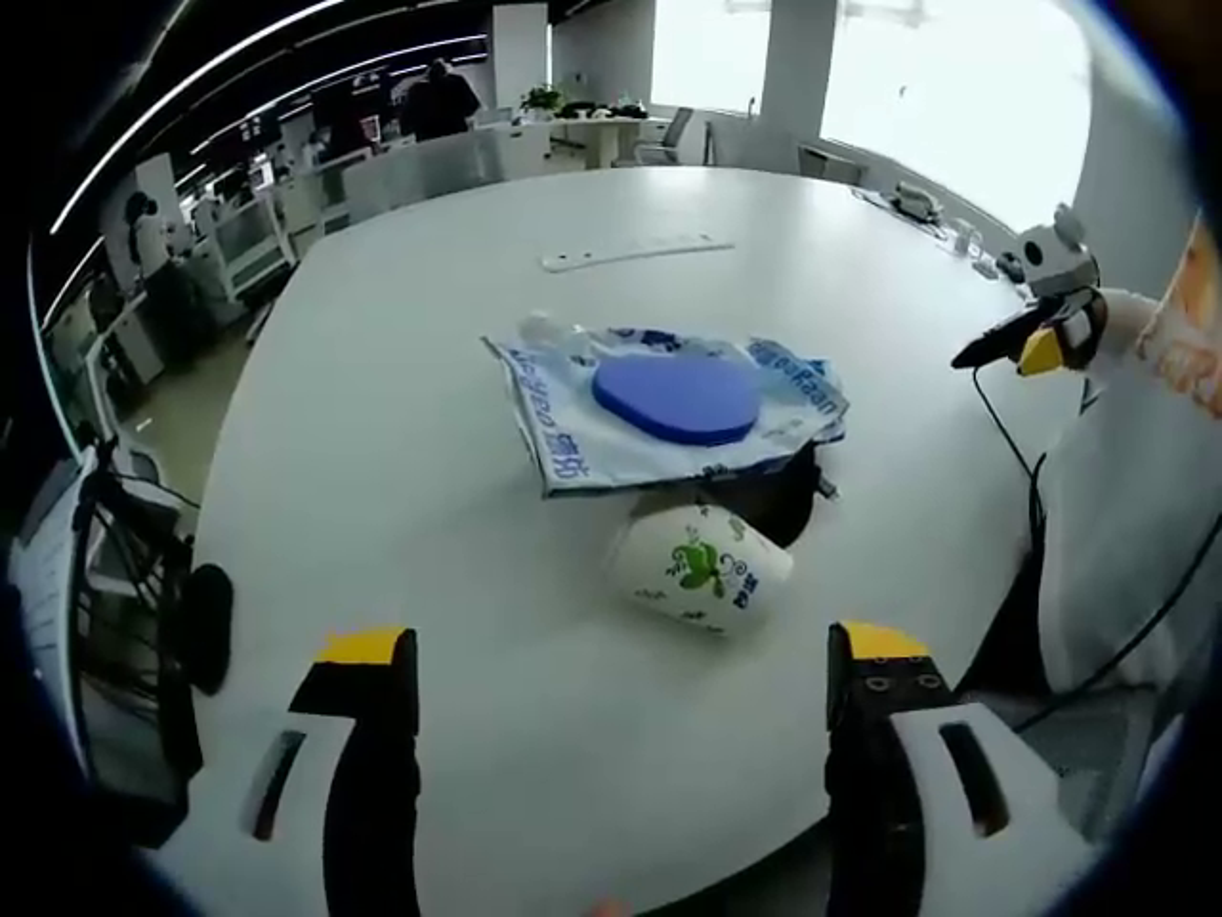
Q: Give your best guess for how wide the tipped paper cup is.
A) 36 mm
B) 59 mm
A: B
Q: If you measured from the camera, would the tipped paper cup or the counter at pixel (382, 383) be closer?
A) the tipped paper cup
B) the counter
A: A
